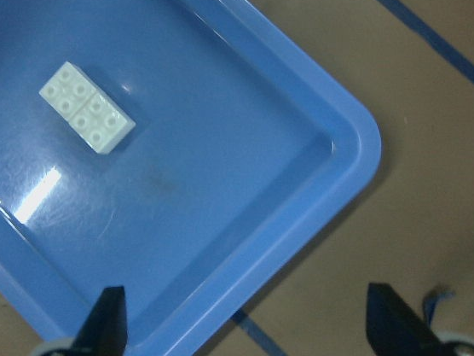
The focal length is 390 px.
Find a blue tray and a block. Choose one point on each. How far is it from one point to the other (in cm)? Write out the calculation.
Blue tray: at (250, 147), depth ≈ 28.7 cm
Block: at (92, 114), depth ≈ 28.0 cm
Gap in the image plane ≈ 11.5 cm
Depth gap = 28.7 − 28.0 = 0.7 cm
Distance = √(gap in the image plane² + depth gap²) = √(11.5² + 0.7²) = 11.5 cm
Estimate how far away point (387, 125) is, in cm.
27.7
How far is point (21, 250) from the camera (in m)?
0.30
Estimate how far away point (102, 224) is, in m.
0.30
